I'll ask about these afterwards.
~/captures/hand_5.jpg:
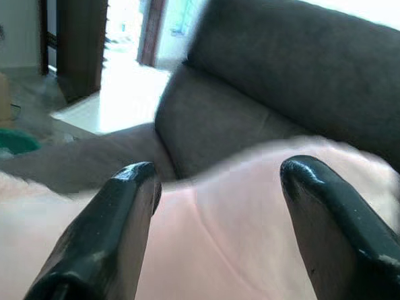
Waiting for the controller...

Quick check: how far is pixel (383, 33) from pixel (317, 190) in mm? 530
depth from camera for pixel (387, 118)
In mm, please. 448
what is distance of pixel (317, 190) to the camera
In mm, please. 75
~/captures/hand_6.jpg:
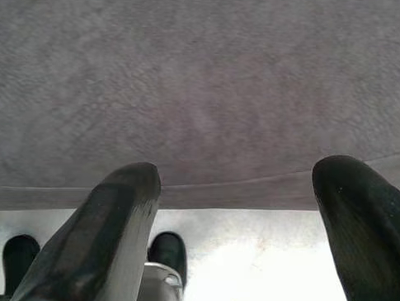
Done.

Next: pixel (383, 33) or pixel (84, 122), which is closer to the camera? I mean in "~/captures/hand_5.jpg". pixel (383, 33)
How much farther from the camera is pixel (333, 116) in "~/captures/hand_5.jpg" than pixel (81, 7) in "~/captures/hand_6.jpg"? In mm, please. 283
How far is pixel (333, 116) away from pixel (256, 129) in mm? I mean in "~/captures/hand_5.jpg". 145
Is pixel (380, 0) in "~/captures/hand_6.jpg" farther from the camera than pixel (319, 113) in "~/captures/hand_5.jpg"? no
